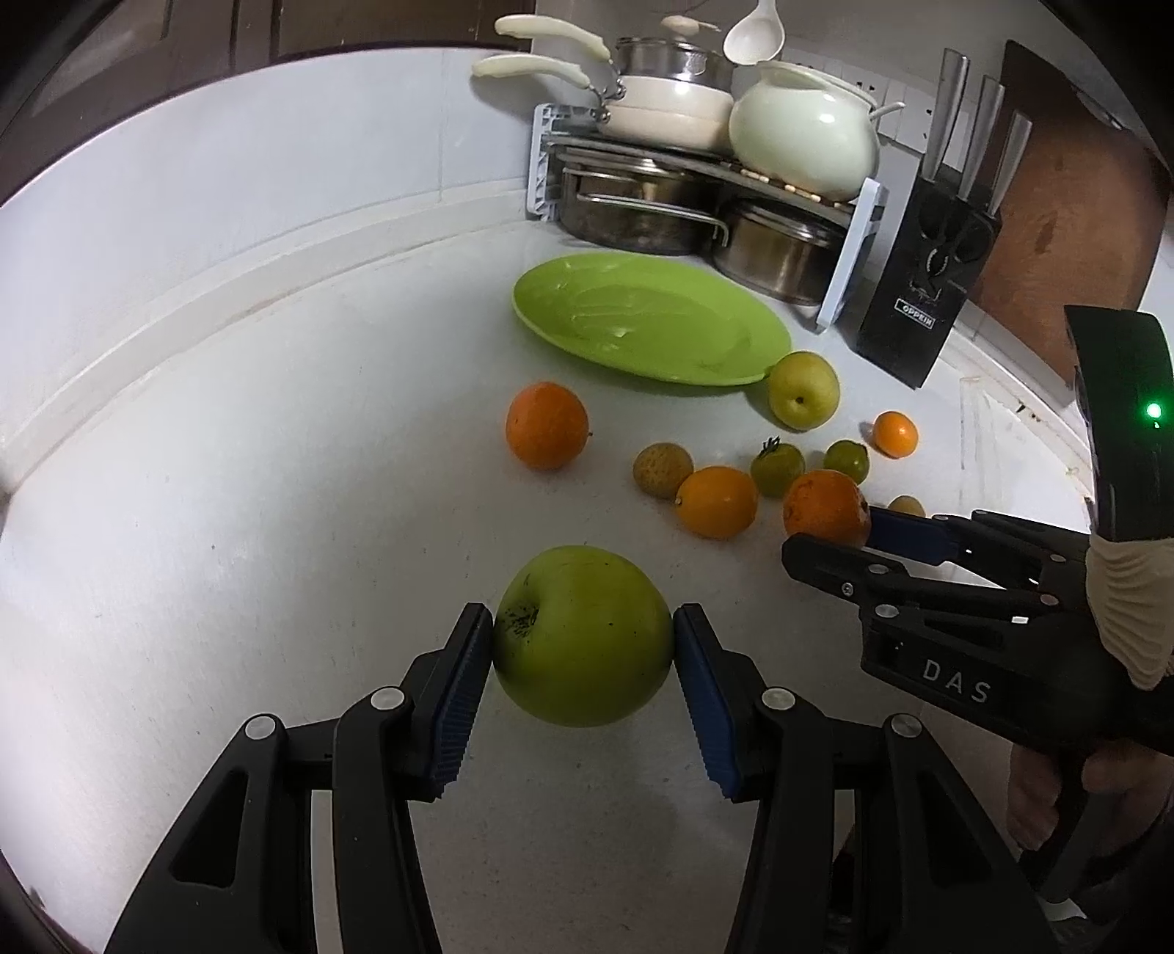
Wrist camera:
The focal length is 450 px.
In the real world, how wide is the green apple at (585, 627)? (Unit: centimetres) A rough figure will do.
Roughly 4cm
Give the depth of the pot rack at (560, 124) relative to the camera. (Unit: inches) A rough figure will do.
Roughly 17in
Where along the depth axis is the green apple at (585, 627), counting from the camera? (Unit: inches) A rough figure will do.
Roughly 4in
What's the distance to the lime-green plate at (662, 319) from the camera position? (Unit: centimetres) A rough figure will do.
Roughly 34cm
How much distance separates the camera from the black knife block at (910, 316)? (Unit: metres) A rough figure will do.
Roughly 0.32m
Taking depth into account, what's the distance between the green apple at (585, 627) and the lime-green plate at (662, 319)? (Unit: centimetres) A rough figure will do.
Roughly 31cm
